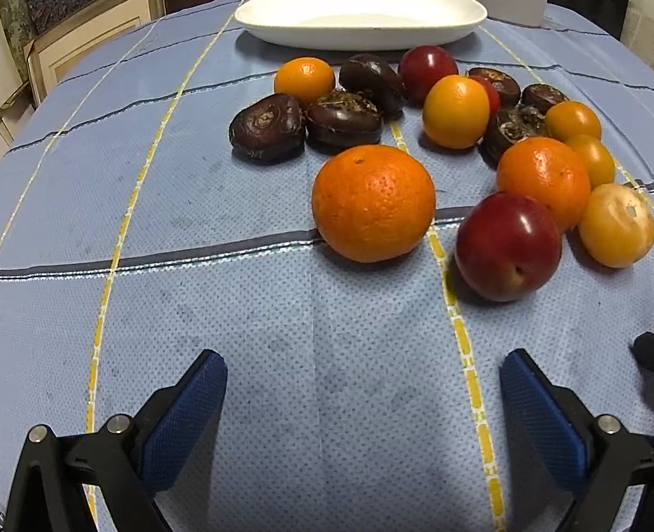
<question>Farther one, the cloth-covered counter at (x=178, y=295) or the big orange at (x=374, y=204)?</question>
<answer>the cloth-covered counter</answer>
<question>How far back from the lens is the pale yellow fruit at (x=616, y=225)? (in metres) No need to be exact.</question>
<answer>about 0.10 m</answer>
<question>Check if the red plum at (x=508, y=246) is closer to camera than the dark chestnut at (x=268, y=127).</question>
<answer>yes</answer>
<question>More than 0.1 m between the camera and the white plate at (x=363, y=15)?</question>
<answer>yes</answer>
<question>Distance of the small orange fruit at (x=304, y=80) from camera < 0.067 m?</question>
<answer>no</answer>
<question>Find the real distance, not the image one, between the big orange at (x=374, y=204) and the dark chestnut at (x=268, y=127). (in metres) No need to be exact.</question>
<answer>about 0.08 m</answer>
